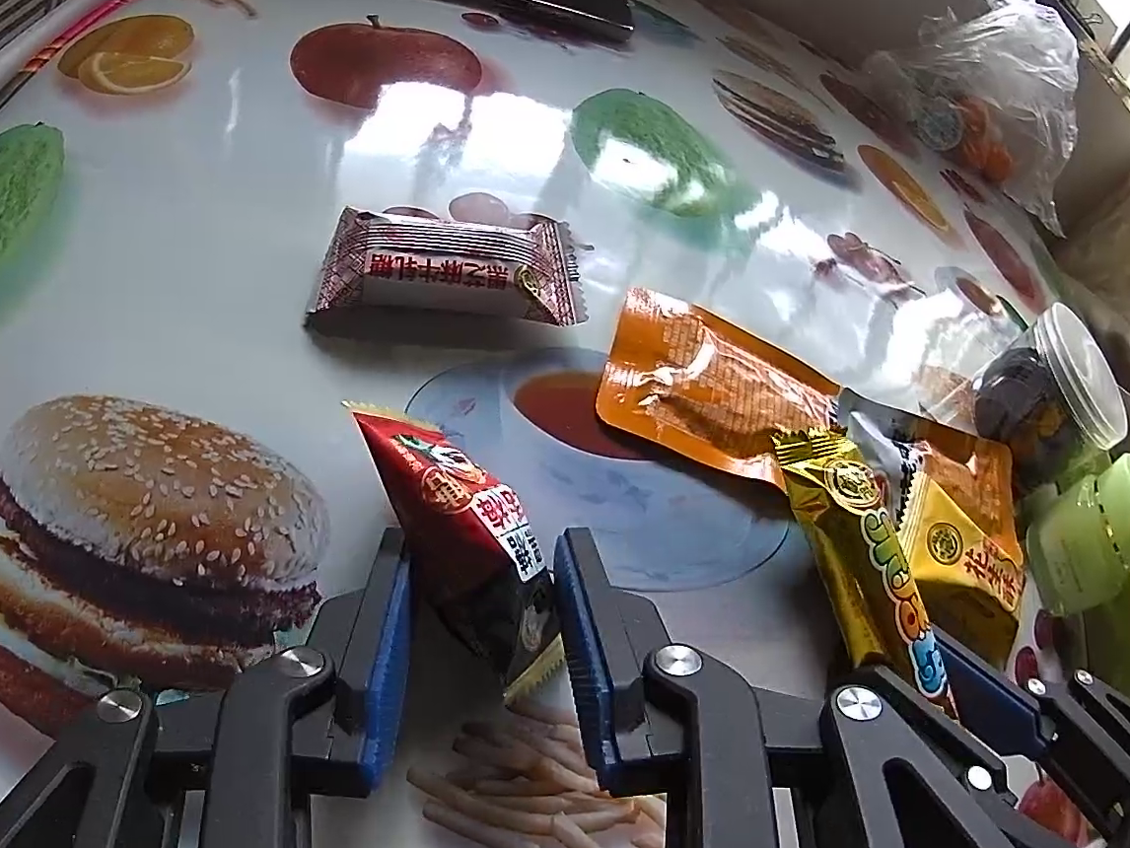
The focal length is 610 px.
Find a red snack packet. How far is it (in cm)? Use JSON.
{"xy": [482, 574], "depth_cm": 10.5}
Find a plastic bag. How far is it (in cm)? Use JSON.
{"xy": [958, 106], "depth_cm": 35.3}
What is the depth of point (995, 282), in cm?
28.6
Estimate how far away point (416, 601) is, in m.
0.120
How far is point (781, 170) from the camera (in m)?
0.260
